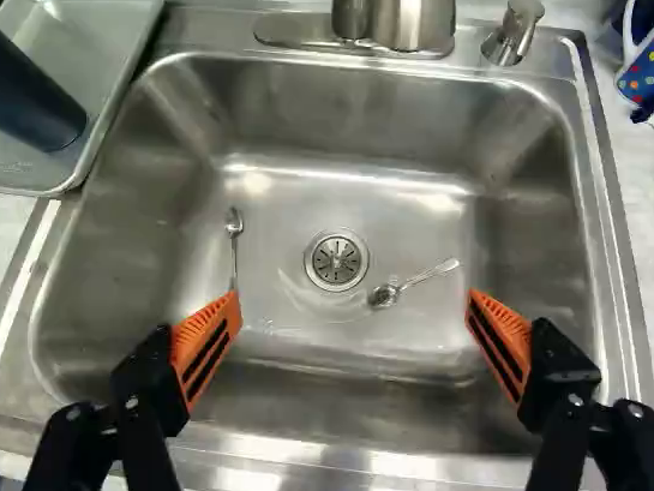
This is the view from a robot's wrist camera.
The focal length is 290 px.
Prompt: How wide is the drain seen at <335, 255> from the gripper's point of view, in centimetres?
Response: 11.0 centimetres wide.

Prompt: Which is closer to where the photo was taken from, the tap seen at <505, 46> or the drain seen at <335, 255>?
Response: That's the tap.

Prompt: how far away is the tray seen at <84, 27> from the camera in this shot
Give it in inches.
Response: The camera is 15.1 inches from the tray seen at <84, 27>.

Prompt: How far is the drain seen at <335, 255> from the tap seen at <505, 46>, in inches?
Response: Roughly 14.8 inches.

